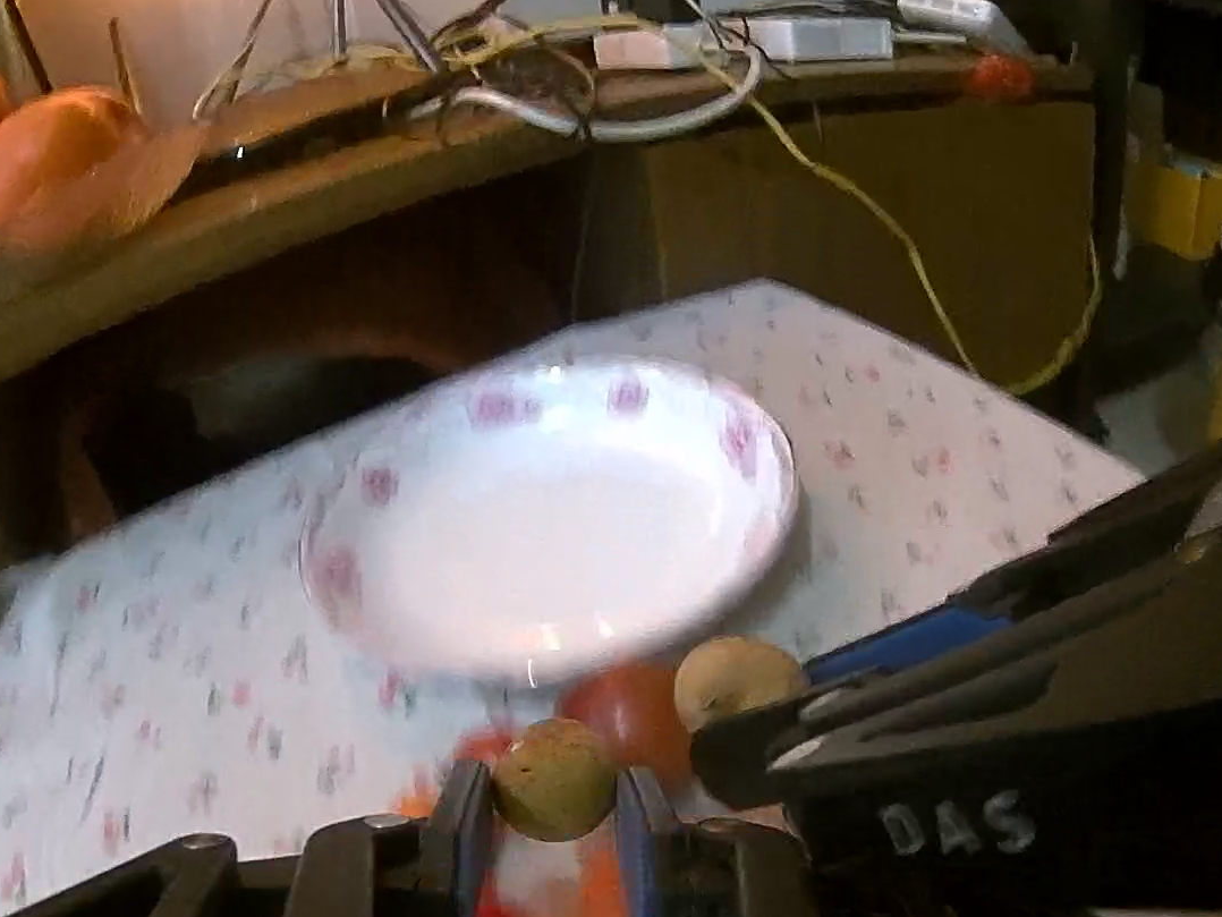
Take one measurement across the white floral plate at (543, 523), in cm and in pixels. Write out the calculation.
True size ≈ 17.7 cm
Opposite edges: (301, 548), (796, 499)
Size in pixels = √((796 - 301)² + (548 - 499)²) = 497 px
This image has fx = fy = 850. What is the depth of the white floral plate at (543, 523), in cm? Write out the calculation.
Depth = focal length · true size / size in pixels = 850 · 17.7 / 497 = 30.3 cm
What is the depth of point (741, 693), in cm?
15.9
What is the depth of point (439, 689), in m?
0.284
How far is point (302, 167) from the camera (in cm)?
40.5
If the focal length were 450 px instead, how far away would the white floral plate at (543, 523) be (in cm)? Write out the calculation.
Depth = focal length · true size / size in pixels = 450 · 17.7 / 497 = 16.0 cm
